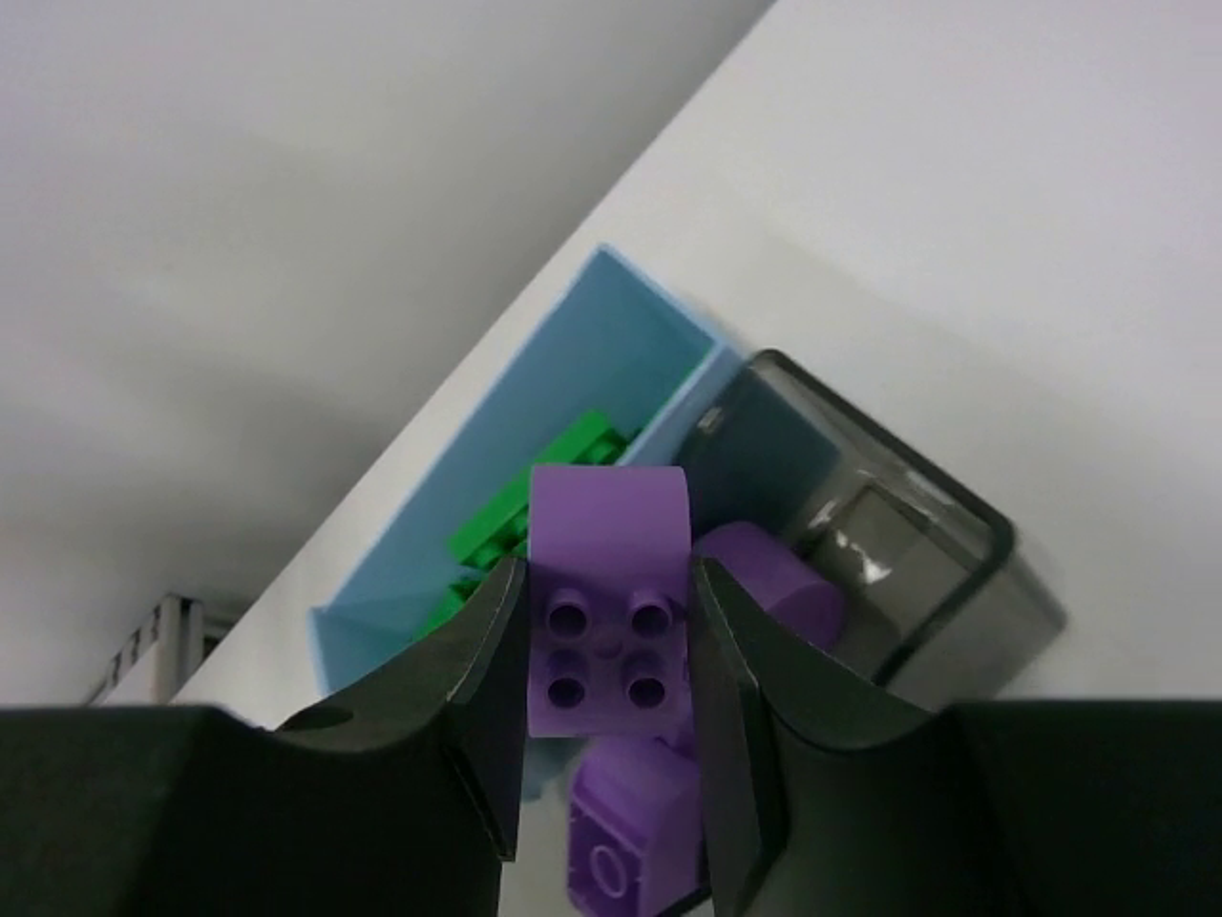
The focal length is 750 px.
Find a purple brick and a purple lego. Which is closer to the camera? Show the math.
Purple brick: pixel (766, 568), depth: about 19.7 cm
Purple lego: pixel (608, 526), depth: about 14.9 cm
Depths: 14.9 < 19.7
Closer: purple lego
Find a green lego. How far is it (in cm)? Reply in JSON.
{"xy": [493, 533], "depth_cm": 23.1}
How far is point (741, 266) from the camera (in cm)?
30.2
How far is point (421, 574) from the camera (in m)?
0.28
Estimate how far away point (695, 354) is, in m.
0.28
